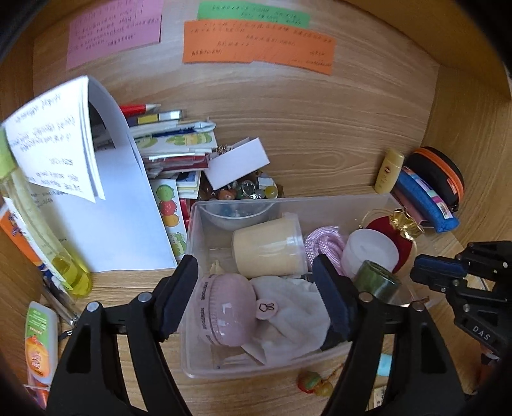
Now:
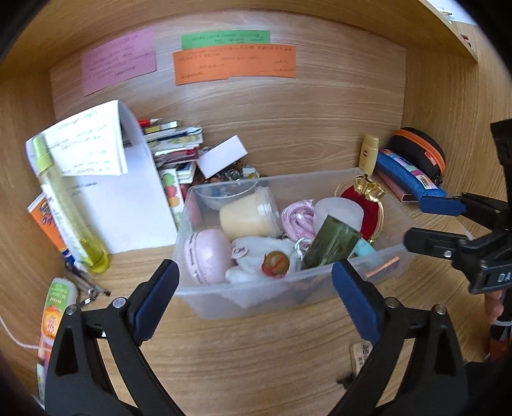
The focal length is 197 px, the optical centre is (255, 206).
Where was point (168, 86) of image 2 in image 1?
[174, 63]
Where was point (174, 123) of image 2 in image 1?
[177, 113]
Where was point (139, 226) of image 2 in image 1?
[126, 246]
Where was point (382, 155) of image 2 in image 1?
[403, 173]
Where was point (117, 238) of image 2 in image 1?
[99, 256]
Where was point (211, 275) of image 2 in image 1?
[230, 338]
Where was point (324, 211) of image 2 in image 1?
[359, 249]
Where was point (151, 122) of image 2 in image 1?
[146, 108]
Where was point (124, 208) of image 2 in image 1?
[107, 225]
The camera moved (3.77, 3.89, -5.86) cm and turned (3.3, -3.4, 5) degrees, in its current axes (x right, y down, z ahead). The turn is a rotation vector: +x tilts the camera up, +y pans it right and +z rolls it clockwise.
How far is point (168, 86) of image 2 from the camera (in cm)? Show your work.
Match in image 1: (174, 63)
Lens distortion: too large to triangulate
Estimated depth ≈ 25.7 cm
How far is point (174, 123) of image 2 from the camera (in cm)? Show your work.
Match in image 1: (177, 113)
Lens distortion: too large to triangulate
Estimated depth ≈ 25.3 cm
